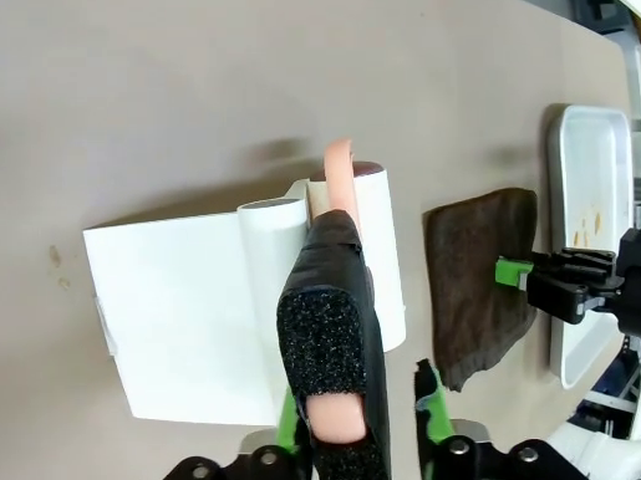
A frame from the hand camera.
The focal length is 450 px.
Comparing how far the spot at pixel <82, 198> and the handle at <332, 358> are from the camera, the farther is the spot at pixel <82, 198>.
As far as I can tell, the spot at pixel <217, 205> is 239 mm from the camera.
The range from the camera to the spot at pixel <204, 428> is 245 mm.
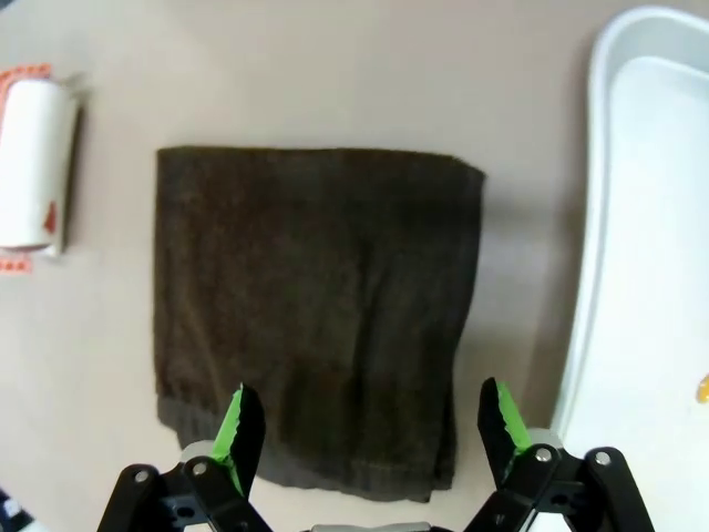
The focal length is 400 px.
As far as I can tell, the folded brown cloth at <315, 300> is 181 mm from the camera.
The range from the camera to the spot at pixel <588, 428> is 157 mm.
